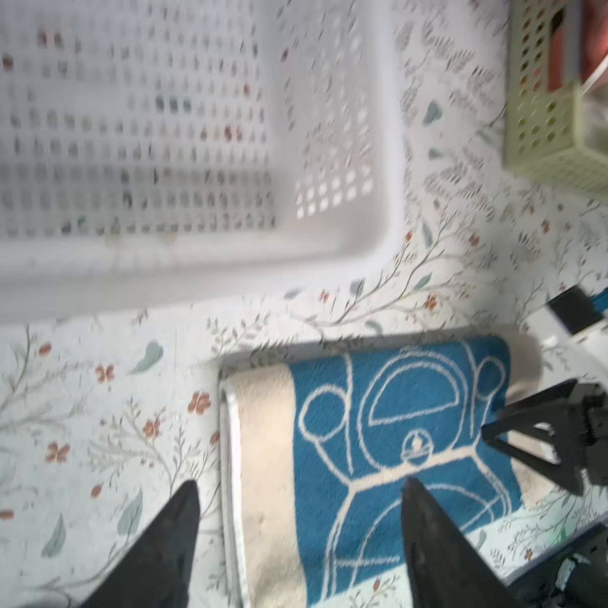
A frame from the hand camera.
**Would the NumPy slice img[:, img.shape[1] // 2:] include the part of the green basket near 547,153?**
yes

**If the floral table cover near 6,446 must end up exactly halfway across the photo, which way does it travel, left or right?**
right

